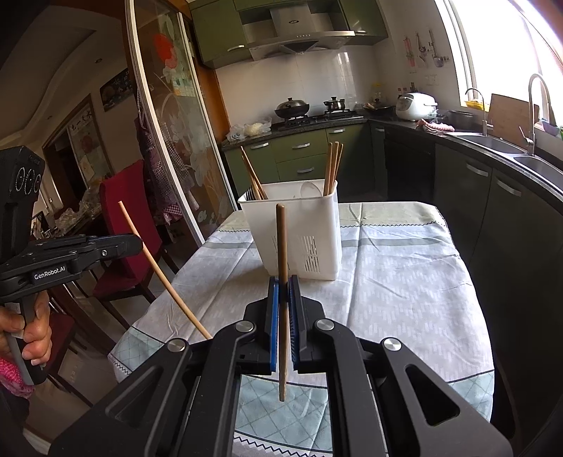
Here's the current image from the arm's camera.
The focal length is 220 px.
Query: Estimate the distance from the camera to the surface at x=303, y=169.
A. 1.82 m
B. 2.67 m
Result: A
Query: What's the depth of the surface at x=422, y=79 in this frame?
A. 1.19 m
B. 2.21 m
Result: A
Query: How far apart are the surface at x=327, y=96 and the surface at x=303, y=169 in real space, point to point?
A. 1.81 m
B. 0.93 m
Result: B
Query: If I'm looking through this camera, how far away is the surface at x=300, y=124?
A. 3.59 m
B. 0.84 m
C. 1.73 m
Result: C
